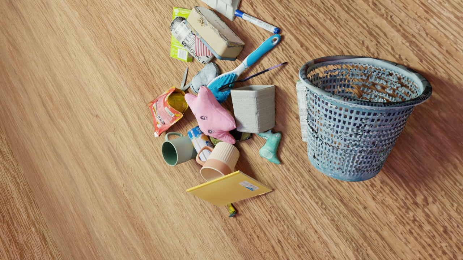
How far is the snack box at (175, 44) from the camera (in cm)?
104.2
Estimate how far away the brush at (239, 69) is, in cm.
90.1
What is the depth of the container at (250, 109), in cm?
87.1
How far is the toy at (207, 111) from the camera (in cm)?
90.3
